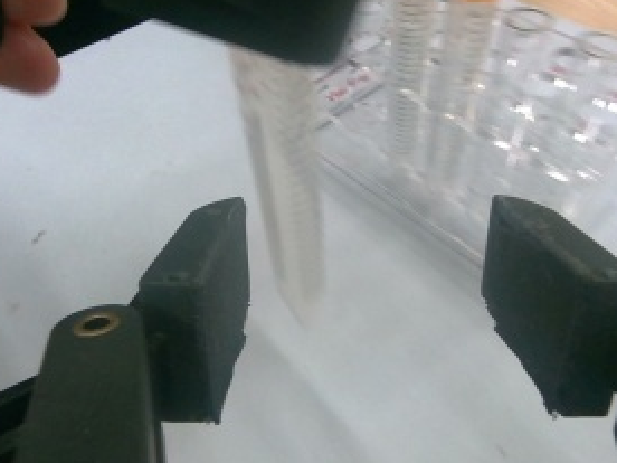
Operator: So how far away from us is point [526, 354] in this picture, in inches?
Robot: 3.5 inches
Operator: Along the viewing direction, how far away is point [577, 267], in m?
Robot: 0.076 metres
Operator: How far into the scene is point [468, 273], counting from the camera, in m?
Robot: 0.219 metres
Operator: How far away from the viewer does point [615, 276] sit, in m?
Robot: 0.073 metres
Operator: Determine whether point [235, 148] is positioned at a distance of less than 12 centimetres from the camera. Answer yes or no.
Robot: no
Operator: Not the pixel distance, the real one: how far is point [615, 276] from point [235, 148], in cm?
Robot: 23.5 centimetres
